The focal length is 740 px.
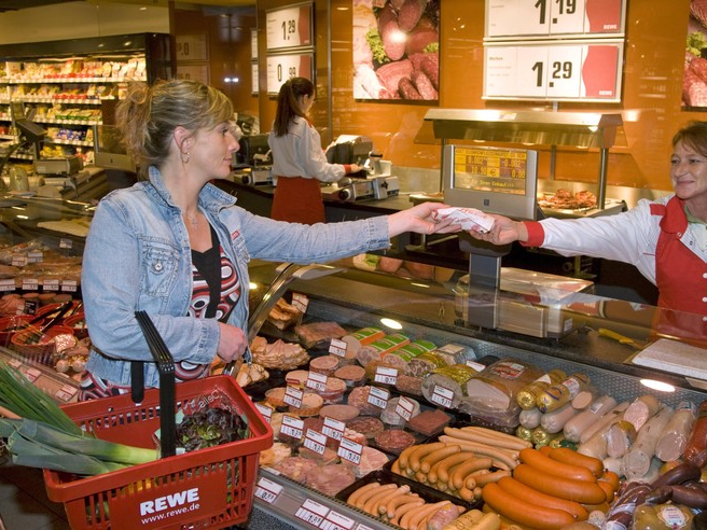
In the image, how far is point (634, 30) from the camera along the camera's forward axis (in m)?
6.15

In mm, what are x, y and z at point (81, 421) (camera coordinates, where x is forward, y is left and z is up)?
(1964, 713, -411)

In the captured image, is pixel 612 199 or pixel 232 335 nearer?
pixel 232 335

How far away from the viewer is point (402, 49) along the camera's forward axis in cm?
783

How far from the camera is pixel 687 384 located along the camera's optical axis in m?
2.27

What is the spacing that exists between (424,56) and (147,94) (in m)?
5.92

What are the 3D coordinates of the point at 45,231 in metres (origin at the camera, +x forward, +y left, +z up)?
(5.31, 2.18, 0.24)

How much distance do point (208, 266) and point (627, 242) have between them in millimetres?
1838

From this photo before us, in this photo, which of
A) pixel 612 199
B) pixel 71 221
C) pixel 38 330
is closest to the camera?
pixel 38 330

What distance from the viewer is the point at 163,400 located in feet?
5.84

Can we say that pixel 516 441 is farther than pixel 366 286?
No

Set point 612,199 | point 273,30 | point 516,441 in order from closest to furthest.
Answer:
point 516,441
point 612,199
point 273,30

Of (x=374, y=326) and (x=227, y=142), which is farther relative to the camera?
(x=374, y=326)

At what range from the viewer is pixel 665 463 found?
2.18m

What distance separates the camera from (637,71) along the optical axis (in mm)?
6214

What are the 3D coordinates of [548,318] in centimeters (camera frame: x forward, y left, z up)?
(262, -69, -19)

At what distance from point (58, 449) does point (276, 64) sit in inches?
324

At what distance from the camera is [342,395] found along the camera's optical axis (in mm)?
2945

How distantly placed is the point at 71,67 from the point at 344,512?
39.7 ft

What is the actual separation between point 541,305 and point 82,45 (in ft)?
34.9

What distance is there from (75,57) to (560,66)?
9.00 metres

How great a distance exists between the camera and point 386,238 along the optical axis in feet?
8.16

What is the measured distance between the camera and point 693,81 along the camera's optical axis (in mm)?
5862
